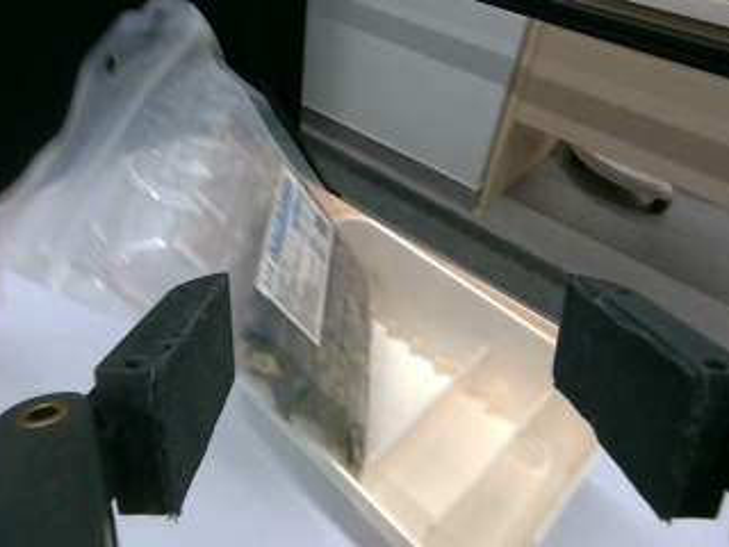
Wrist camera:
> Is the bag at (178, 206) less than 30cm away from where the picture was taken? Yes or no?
yes
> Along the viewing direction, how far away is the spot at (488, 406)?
37.0cm
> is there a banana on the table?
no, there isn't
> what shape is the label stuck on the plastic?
a rectangle
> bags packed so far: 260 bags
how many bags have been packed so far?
260 bags have been packed so far.
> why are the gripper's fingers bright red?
they aren't red, the gripper's fingers are black.
